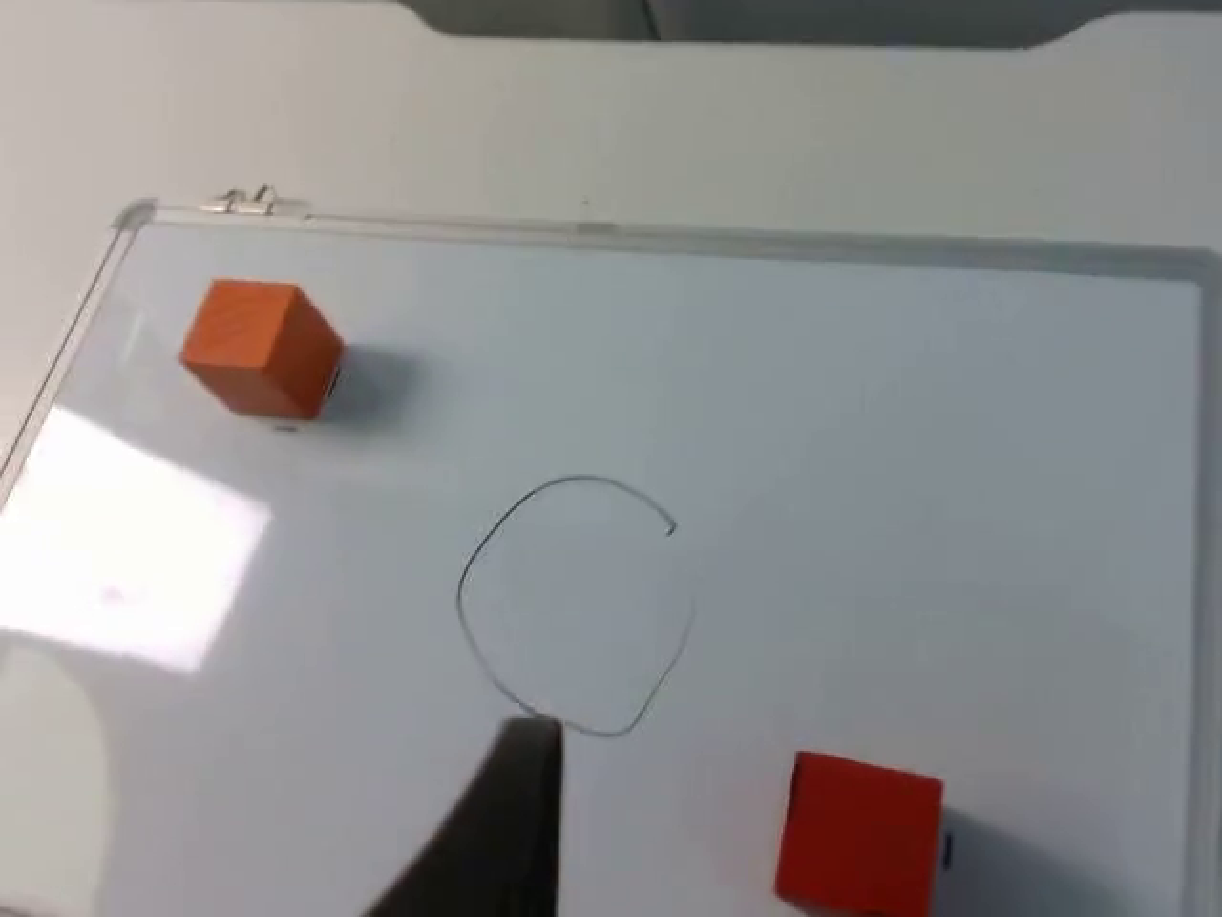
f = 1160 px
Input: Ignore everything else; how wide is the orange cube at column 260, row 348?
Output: 71 mm
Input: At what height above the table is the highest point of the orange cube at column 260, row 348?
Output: 59 mm
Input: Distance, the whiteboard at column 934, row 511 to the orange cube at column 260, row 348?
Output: 317 mm
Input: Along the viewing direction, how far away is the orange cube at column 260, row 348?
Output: 552 mm
